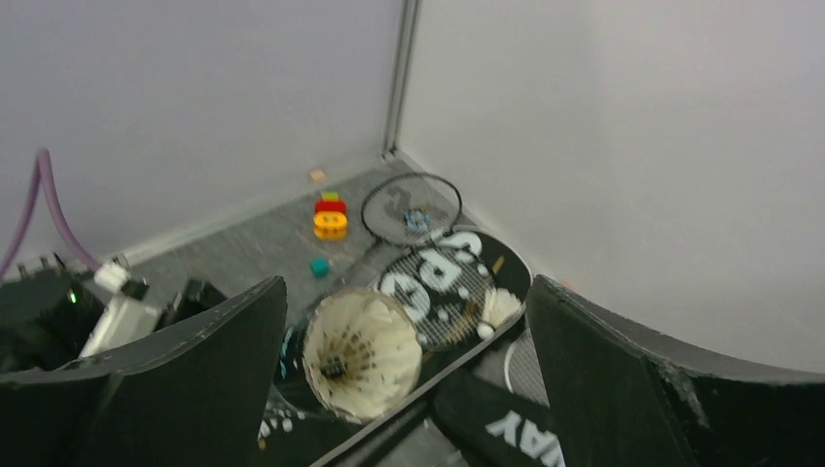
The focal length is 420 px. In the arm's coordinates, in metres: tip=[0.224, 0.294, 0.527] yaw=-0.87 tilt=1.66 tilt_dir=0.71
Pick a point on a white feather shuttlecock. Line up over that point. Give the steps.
White feather shuttlecock: pixel (362, 347)
Going straight down, the gripper lands at: (378, 398)
Error right in the picture: about -0.011 m
Error up in the picture: about 0.026 m
Picture right, in the arm's axes = (cos(yaw), sin(yaw)) = (cos(-0.87), sin(-0.87)) = (0.645, -0.764)
Picture up, in the arm's axes = (-sin(yaw), cos(yaw)) = (0.764, 0.645)
Move = error right * picture right + error up * picture up = -0.011 * (0.645, -0.764) + 0.026 * (0.764, 0.645) = (0.013, 0.025) m
Target = tip + move = (0.224, 0.294) + (0.013, 0.025) = (0.237, 0.319) m
Distance to move = sqrt(0.013^2 + 0.025^2) = 0.028 m
Lined up before moving (within 0.02 m)? 0.028 >= 0.02, so no
